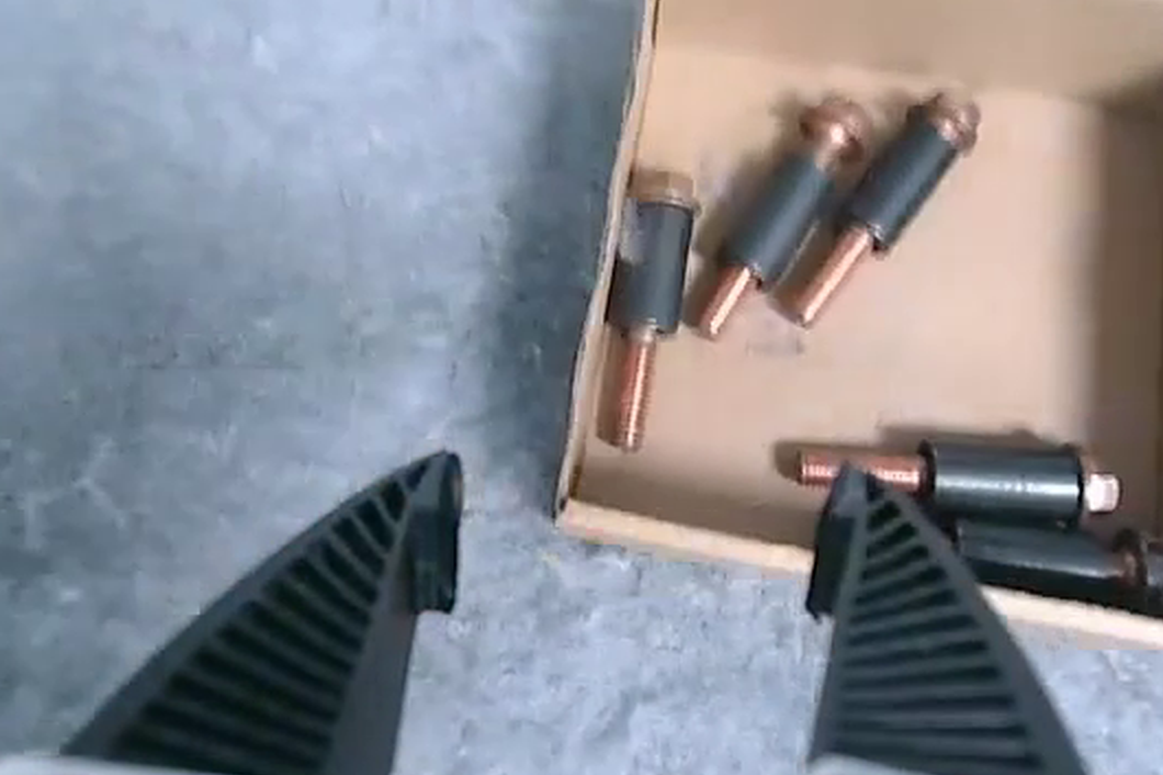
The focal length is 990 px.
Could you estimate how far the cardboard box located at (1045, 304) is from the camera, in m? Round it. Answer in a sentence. The camera is separated from the cardboard box located at (1045, 304) by 0.27 m.
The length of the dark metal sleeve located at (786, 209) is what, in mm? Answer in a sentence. The length of the dark metal sleeve located at (786, 209) is about 35 mm.
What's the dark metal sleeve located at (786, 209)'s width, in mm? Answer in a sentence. The dark metal sleeve located at (786, 209) is roughly 17 mm across.
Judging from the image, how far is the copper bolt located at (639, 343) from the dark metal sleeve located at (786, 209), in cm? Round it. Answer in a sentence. As the crow flies, the copper bolt located at (639, 343) to the dark metal sleeve located at (786, 209) is 5 cm.
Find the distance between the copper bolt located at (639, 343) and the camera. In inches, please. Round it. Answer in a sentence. The camera is separated from the copper bolt located at (639, 343) by 10 in.
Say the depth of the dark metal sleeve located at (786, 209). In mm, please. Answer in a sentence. In this image, the depth of the dark metal sleeve located at (786, 209) is roughly 263 mm.
